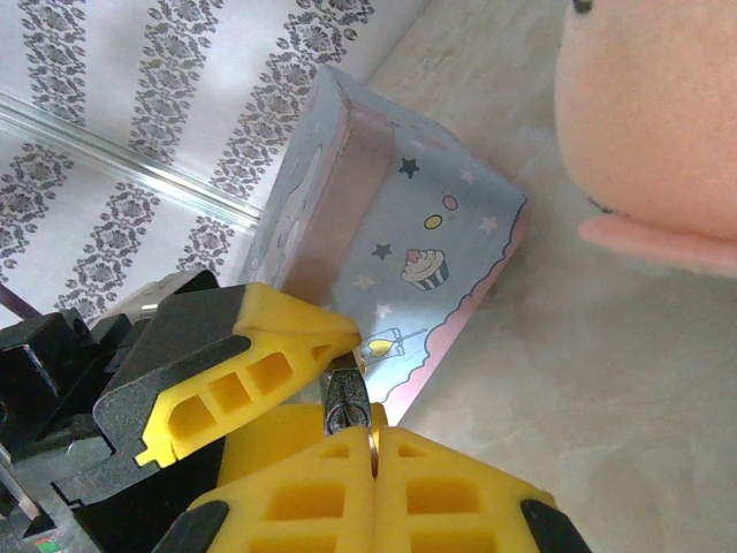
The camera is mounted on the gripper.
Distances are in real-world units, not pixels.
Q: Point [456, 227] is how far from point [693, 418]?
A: 8.2 cm.
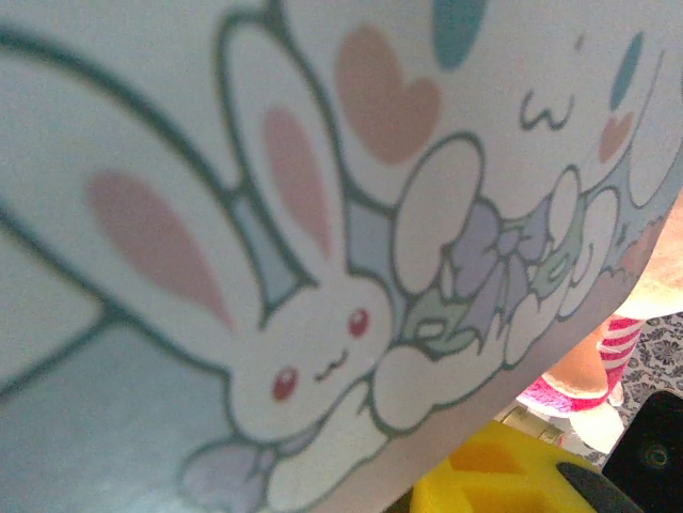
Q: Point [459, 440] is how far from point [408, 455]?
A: 1.1 cm.
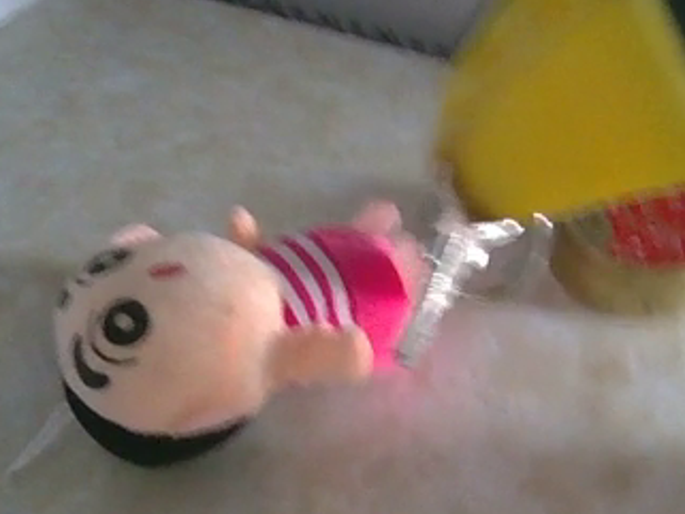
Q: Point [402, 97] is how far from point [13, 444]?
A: 38.2 cm.
